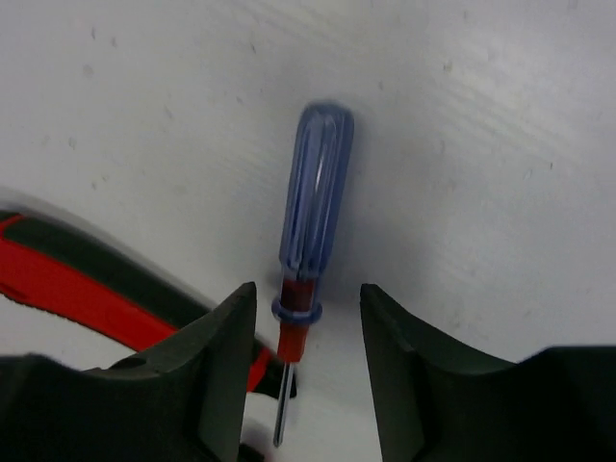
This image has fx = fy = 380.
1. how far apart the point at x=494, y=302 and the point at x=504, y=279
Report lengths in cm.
1.1cm
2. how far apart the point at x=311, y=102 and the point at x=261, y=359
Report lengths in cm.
11.1cm
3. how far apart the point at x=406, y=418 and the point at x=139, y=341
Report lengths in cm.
12.4cm
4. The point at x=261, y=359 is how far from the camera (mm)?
170mm
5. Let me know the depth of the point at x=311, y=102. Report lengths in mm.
130mm
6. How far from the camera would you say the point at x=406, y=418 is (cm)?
8.0cm
